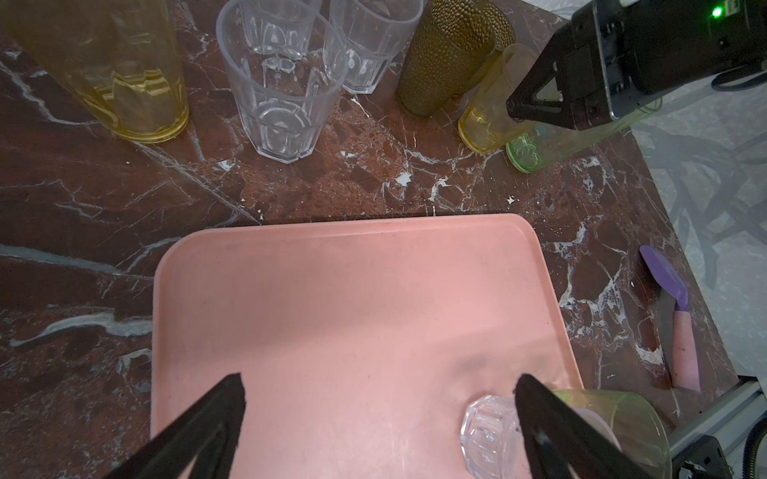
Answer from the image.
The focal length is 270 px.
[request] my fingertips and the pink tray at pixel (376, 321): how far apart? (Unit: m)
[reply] 0.149 metres.
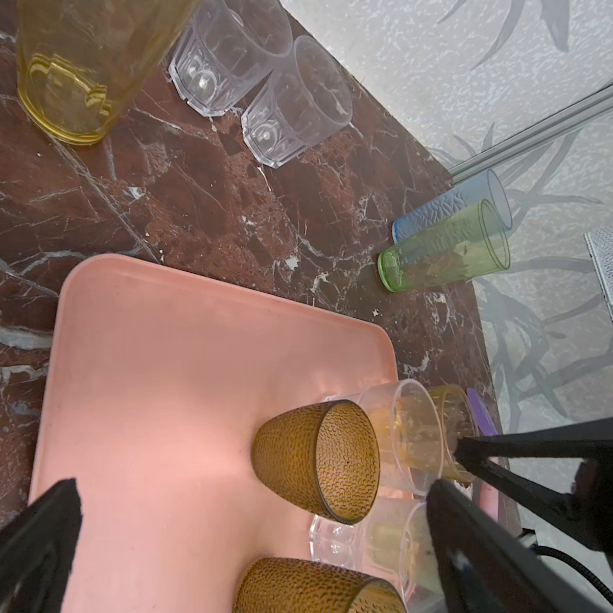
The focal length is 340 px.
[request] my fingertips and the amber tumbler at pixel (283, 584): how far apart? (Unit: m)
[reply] 0.172 metres.
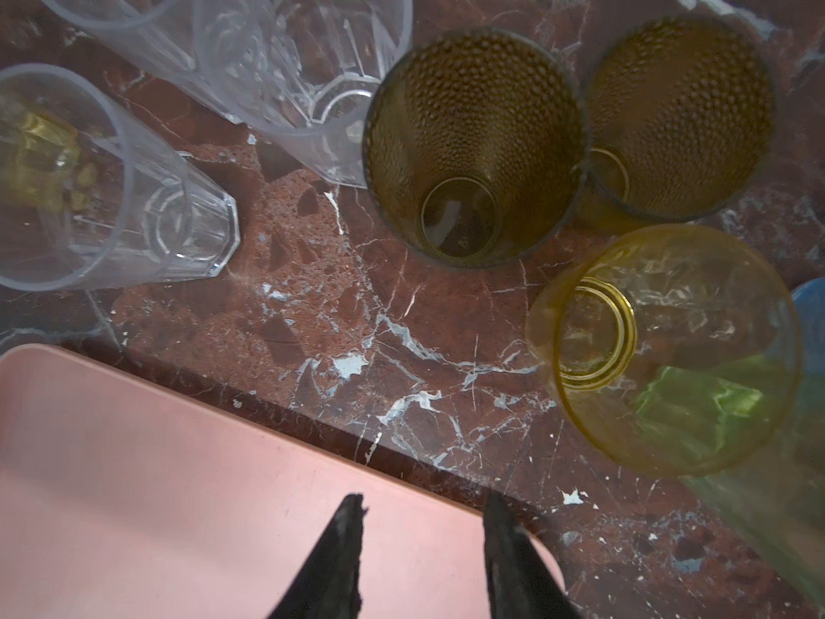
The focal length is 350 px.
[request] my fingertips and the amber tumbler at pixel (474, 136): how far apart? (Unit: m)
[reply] 0.158 metres.
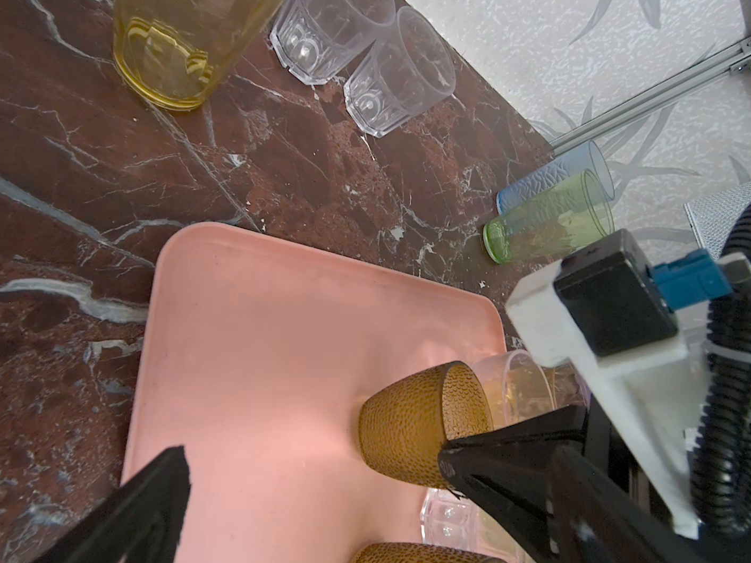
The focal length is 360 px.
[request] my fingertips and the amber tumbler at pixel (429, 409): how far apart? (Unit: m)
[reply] 0.139 metres.
